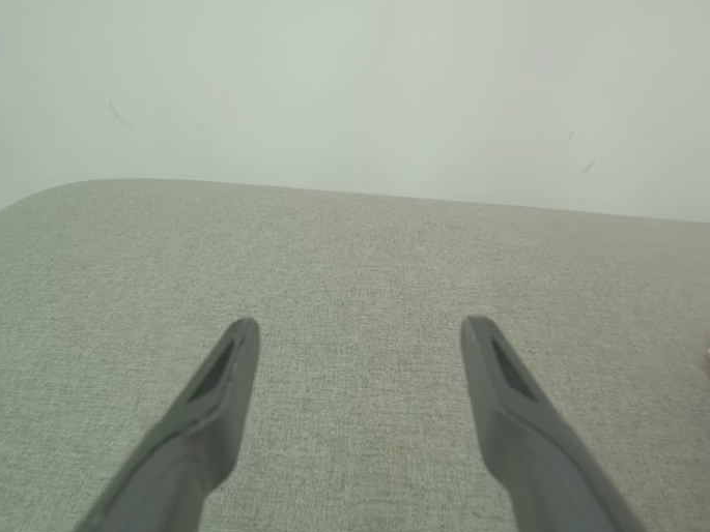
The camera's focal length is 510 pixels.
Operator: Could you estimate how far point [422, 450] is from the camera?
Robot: I'd estimate 20.8 cm.
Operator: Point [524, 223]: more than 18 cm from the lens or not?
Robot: Yes.
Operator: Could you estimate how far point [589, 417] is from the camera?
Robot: About 22.8 cm from the camera.
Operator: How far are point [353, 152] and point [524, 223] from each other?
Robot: Roughly 27.0 cm.
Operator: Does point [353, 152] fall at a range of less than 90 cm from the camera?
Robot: Yes.
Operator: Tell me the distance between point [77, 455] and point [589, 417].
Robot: 22.8 cm or so.
